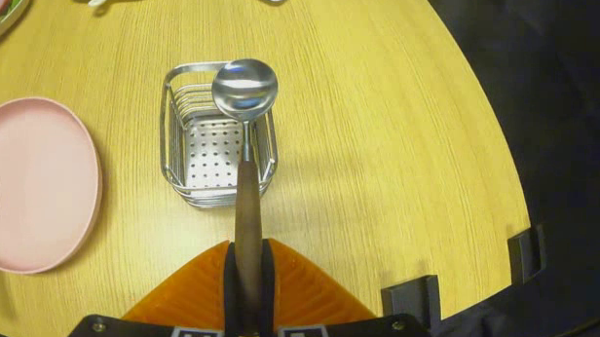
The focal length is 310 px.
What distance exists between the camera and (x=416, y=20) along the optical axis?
0.40 meters

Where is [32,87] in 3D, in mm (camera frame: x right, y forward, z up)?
(-321, 264, 96)

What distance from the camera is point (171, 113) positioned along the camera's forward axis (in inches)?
9.59

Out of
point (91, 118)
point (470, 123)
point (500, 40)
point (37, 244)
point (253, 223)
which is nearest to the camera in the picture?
point (253, 223)

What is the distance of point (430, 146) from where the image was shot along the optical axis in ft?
1.10

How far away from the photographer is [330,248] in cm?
27.7

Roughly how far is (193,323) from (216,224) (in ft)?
0.63

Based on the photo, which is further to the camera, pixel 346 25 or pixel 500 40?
pixel 500 40

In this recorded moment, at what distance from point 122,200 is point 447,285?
0.34 meters

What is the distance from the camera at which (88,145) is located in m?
0.25

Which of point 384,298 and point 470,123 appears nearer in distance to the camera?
point 384,298

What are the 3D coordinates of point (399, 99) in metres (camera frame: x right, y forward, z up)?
(0.119, 0.348, 0.087)

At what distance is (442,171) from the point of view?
326 mm

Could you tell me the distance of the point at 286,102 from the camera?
12.60 inches

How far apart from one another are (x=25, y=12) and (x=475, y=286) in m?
0.76

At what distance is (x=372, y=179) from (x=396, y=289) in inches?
5.04

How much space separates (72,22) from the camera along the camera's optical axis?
0.30 metres

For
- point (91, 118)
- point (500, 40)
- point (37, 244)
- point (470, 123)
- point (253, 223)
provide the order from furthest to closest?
point (500, 40) > point (470, 123) > point (91, 118) > point (37, 244) > point (253, 223)

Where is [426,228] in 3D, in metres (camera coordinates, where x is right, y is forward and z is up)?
(0.130, 0.299, -0.075)

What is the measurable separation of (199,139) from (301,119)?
105mm

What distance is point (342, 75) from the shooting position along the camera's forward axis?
13.53 inches

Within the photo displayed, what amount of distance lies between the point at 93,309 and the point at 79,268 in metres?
0.05

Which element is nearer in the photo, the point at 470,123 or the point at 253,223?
the point at 253,223
